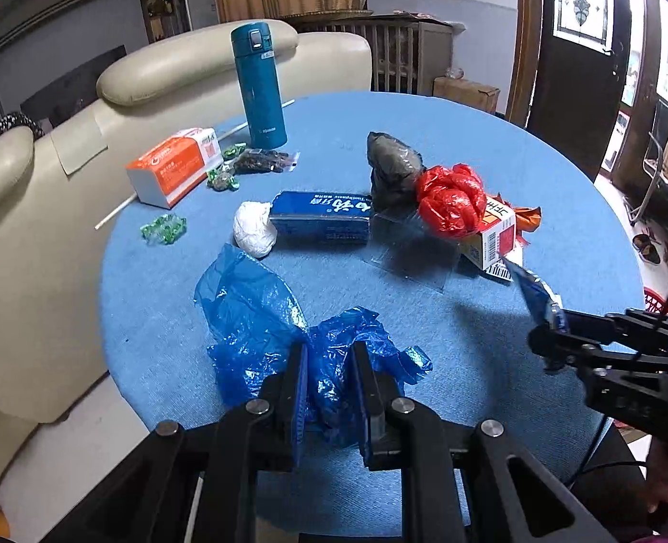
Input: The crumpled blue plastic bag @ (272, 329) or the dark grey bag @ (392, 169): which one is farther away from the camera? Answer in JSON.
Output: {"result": "dark grey bag"}
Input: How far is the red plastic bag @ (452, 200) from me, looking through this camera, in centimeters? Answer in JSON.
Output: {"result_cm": 19.8}
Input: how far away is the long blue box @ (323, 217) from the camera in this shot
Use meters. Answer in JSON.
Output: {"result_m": 0.256}
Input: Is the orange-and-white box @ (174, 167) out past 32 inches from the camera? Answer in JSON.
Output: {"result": false}
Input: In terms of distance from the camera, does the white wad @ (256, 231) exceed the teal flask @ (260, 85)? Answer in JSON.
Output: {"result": false}
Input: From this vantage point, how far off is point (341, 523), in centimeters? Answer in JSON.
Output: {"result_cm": 13.7}
